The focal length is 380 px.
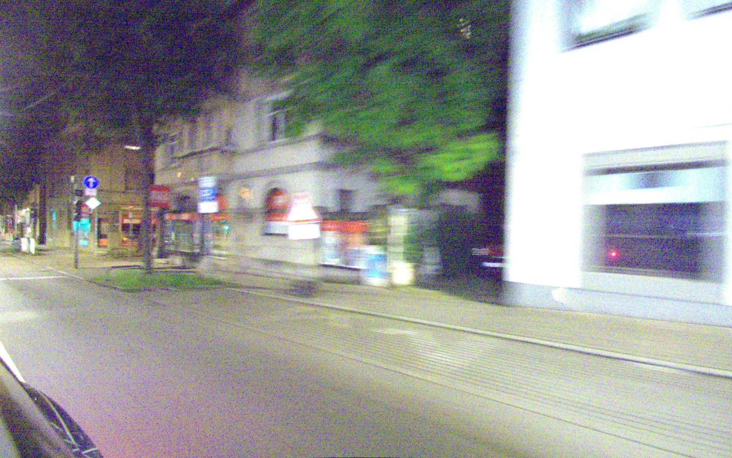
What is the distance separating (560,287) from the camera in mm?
6950

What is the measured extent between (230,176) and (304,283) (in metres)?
5.88

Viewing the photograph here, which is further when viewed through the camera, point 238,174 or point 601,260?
point 238,174

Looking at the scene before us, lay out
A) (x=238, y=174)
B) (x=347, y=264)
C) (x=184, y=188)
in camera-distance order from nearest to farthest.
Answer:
(x=347, y=264), (x=238, y=174), (x=184, y=188)

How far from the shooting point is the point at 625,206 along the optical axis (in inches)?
258

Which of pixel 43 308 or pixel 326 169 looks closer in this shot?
pixel 43 308

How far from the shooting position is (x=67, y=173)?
33966 millimetres

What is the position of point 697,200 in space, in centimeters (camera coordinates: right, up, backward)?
(522, 41, -589)

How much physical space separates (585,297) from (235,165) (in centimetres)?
1242

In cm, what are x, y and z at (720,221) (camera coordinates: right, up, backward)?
(539, 8, -569)

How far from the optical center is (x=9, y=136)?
29232 millimetres

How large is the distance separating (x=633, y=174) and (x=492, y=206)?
11.3 m

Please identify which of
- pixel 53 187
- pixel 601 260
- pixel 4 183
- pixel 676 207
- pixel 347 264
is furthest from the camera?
pixel 53 187

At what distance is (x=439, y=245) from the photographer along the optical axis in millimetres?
11010

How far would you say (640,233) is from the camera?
639 cm

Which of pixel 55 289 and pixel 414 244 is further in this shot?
pixel 55 289

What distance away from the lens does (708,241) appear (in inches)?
231

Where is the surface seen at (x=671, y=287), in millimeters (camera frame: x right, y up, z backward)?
(4840, -901, -5915)

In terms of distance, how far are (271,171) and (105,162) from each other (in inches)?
874

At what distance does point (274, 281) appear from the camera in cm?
1183

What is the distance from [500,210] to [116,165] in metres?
27.7

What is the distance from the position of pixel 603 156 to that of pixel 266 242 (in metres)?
10.3

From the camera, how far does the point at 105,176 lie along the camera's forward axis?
92.8 feet
